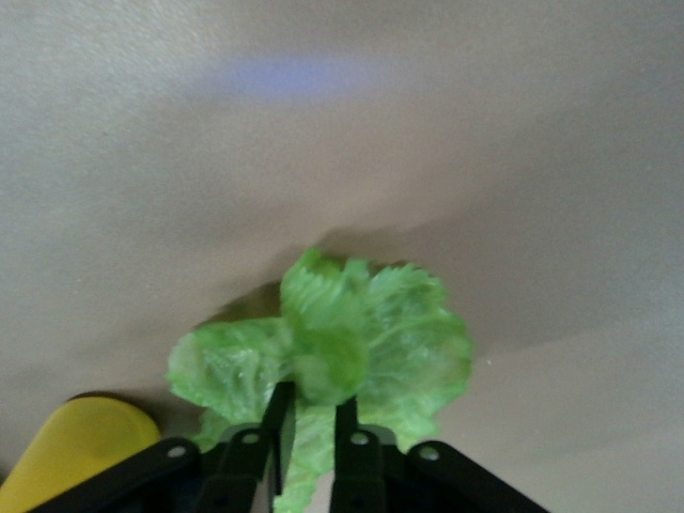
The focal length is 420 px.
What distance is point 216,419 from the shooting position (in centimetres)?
15.6

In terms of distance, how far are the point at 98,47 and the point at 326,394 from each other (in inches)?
4.65

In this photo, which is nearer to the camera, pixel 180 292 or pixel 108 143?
pixel 108 143

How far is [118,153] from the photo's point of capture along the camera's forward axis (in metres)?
0.119

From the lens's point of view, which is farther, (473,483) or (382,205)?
(382,205)

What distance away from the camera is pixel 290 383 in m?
0.152

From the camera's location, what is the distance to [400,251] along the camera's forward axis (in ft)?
0.454

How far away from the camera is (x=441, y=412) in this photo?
0.185 meters

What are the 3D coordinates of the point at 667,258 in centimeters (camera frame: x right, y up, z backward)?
(11.2, 0.0, -14.2)

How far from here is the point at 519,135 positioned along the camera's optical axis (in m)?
0.118

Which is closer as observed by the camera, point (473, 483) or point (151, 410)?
point (473, 483)

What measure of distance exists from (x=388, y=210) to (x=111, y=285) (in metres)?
0.100

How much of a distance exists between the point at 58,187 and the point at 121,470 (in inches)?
3.30

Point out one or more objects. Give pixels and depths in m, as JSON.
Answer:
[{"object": "leaf", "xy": [395, 332], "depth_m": 0.141}, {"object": "lettuce", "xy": [241, 363], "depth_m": 0.141}]

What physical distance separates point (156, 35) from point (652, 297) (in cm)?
18.3

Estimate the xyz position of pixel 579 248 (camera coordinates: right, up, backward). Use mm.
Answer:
(80, 3, -139)

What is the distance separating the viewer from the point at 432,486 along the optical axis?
0.332 ft

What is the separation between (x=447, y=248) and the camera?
0.138 m
